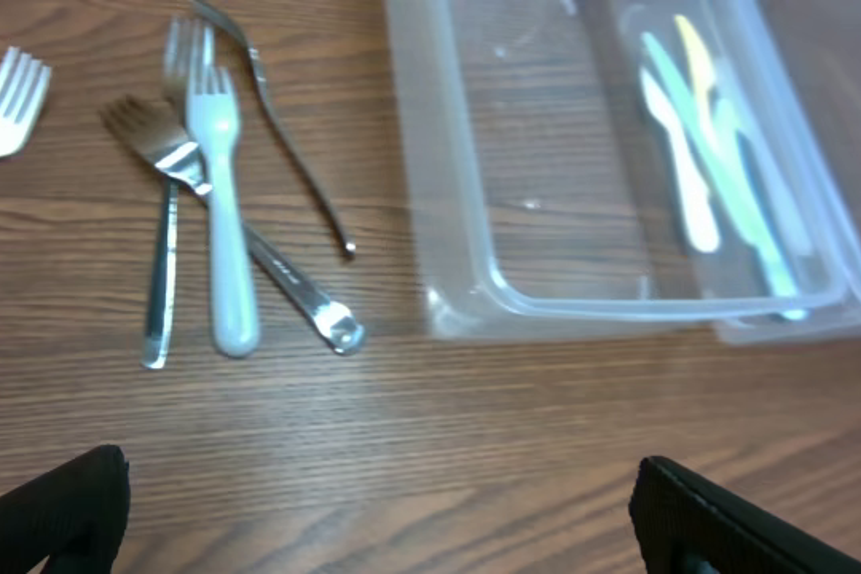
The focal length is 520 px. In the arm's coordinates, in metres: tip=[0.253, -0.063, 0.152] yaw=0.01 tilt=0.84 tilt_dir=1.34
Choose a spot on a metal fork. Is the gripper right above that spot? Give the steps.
Metal fork: pixel (142, 125)
Spot straight below the gripper: (289, 473)
Offset right in the image ≈ -0.089 m
Offset up in the image ≈ 0.169 m
Image right, in the arm's axes = (cos(yaw), sin(yaw)) = (cos(0.01), sin(0.01)) = (1.000, 0.010)
Image up, in the arm's axes = (-sin(yaw), cos(yaw)) = (-0.010, 1.000)
Move = offset right × image right + offset up × image up = -0.089 × (1.000, 0.010) + 0.169 × (-0.010, 1.000) = (-0.091, 0.168) m
Target = tip + move = (0.253, -0.063) + (-0.091, 0.168) = (0.162, 0.105) m
Distance to move = √((-0.091)² + 0.168²) = 0.191 m
Lined up (within 0.02 m)? 0.191 ≥ 0.02, so no
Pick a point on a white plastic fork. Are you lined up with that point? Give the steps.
White plastic fork: pixel (212, 106)
Spot straight below the gripper: (289, 473)
Offset right in the image ≈ -0.055 m
Offset up in the image ≈ 0.180 m
Image right, in the arm's axes = (cos(yaw), sin(yaw)) = (cos(0.01), sin(0.01)) = (1.000, 0.010)
Image up, in the arm's axes = (-sin(yaw), cos(yaw)) = (-0.010, 1.000)
Move = offset right × image right + offset up × image up = -0.055 × (1.000, 0.010) + 0.180 × (-0.010, 1.000) = (-0.057, 0.179) m
Target = tip + move = (0.253, -0.063) + (-0.057, 0.179) = (0.196, 0.116) m
Distance to move = √((-0.057)² + 0.179²) = 0.188 m
Lined up (within 0.02 m)? 0.188 ≥ 0.02, so no
